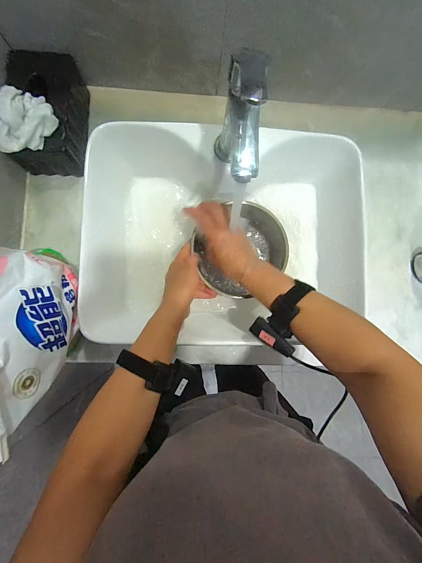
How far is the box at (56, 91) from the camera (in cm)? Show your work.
Opposite edges: (47, 52), (47, 175)
Actual size ≈ 24.4 cm
Apparent size = 175 − 52 = 123 px
Focal length ≈ 260 px
Distance = focal length × actual size / apparent size = 260 × 24.4 / 123 = 51.6 cm
